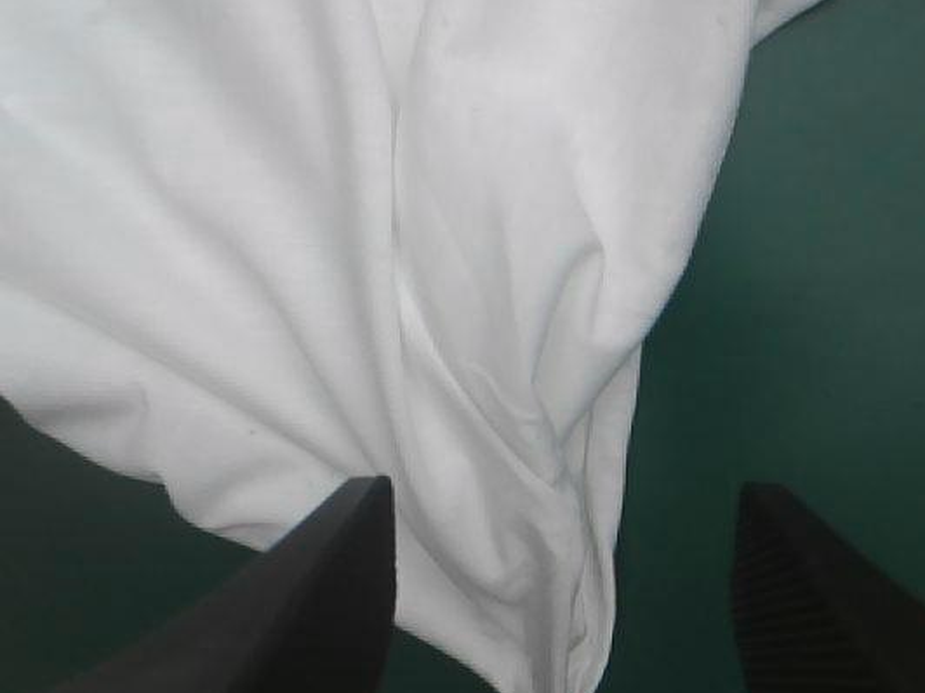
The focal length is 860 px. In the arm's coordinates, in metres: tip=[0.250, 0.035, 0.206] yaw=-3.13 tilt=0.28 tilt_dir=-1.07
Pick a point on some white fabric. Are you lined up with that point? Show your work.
White fabric: at (353, 200)
Going straight down, the gripper lands at: (617, 383)
Offset right in the image: about -0.071 m
Offset up in the image: about 0.050 m
Image right, in the arm's axes = (cos(yaw), sin(yaw)) = (cos(-3.13), sin(-3.13)) = (-1.000, -0.012)
Image up, in the arm's axes = (-sin(yaw), cos(yaw)) = (0.012, -1.000)
Move = offset right * image right + offset up * image up = -0.071 * (-1.000, -0.012) + 0.050 * (0.012, -1.000) = (0.072, -0.049) m
Target = tip + move = (0.250, 0.035) + (0.072, -0.049) = (0.322, -0.014) m
Distance to move = sqrt(0.072^2 + (-0.049)^2) = 0.087 m
Lined up (within 0.02 m)? 0.087 >= 0.02, so no
